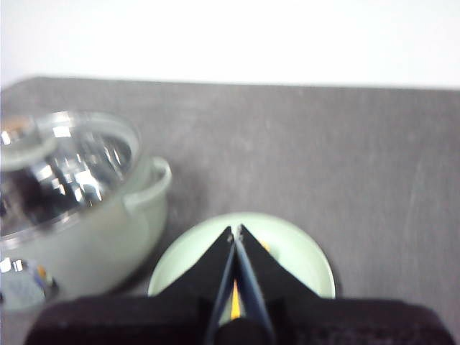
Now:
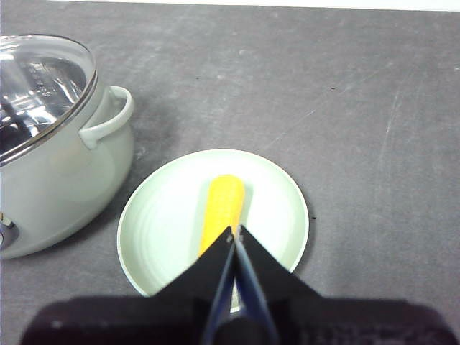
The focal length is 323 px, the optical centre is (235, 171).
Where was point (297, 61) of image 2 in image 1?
[321, 133]
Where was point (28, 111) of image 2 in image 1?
[77, 176]
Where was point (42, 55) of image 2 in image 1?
[96, 129]
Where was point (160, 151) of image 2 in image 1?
[191, 214]
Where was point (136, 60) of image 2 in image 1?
[173, 132]
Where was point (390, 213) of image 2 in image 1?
[419, 284]
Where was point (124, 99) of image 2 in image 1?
[163, 168]
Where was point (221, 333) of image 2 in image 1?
on the gripper
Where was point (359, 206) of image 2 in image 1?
[386, 276]
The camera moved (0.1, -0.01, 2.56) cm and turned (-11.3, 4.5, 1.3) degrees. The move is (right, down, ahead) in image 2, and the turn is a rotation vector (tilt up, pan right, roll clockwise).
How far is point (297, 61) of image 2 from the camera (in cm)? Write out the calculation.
In image 1: (321, 133)
Lens distortion: small
With the camera's turn undone = (321, 133) rotated by (11.3, -4.5, -1.3) degrees = (296, 66)
Disparity in y = 66 - 61 = 5 px, too small to triangulate
Estimated depth ~ 57.1 cm
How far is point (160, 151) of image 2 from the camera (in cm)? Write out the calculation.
In image 1: (191, 214)
Lens distortion: small
With the camera's turn undone = (191, 214) rotated by (11.3, -4.5, -1.3) degrees = (165, 151)
Disparity in x = 165 - 160 = 5 px, too small to triangulate
Estimated depth ~ 45.3 cm
